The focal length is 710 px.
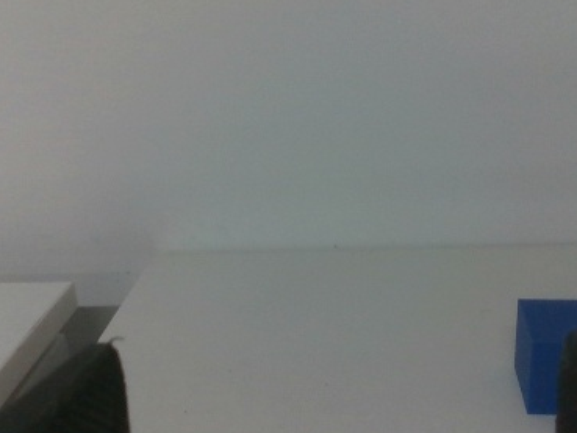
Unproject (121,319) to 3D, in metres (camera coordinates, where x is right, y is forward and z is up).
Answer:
(-0.130, 0.559, -0.080)

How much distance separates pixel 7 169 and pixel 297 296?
29.1 centimetres

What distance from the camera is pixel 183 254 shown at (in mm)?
665

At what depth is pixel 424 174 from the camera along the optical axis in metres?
0.613

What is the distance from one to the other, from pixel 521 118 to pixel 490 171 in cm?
5.2

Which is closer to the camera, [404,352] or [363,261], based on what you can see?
[404,352]

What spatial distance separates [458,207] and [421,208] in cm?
3.3

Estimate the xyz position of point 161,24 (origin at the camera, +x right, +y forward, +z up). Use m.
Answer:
(-0.104, 0.585, 0.158)

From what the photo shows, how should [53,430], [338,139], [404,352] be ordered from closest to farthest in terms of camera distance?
[53,430], [404,352], [338,139]

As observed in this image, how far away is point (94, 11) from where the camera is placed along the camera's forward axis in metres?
0.587

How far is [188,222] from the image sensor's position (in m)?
0.654

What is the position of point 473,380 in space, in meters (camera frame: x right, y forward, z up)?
(0.118, 0.451, -0.105)

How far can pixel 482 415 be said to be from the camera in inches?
16.54

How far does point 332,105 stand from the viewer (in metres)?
0.598

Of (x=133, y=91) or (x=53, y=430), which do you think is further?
(x=133, y=91)

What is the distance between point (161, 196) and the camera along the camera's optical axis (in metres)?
0.646

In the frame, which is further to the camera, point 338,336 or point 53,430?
point 338,336

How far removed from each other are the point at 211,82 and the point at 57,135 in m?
0.148

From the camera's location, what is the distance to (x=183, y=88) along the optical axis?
0.604 meters

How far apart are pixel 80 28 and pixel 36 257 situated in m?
0.223

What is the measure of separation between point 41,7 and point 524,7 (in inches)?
15.37

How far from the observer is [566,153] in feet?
1.955

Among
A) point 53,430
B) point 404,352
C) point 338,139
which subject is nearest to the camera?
point 53,430
